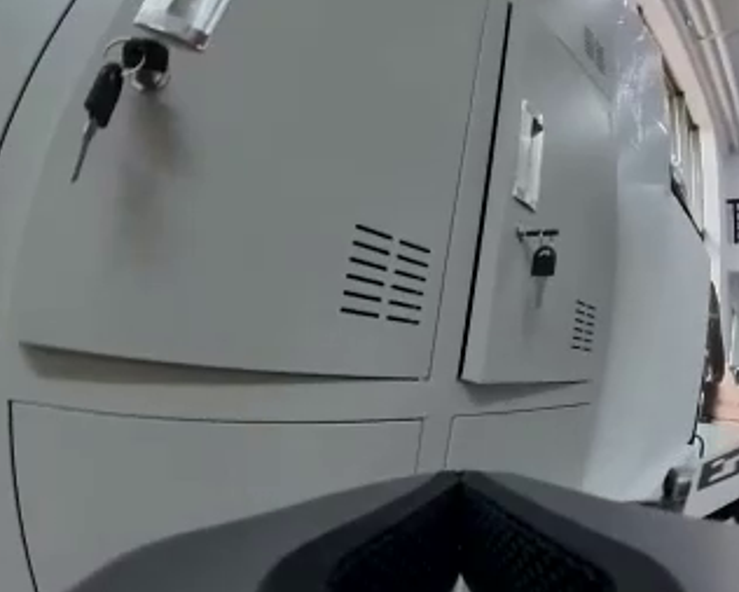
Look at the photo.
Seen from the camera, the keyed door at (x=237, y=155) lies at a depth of 19 cm.
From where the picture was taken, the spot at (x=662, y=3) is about 254 cm away.
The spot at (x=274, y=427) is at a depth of 21 cm.
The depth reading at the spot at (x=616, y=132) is 44 cm.
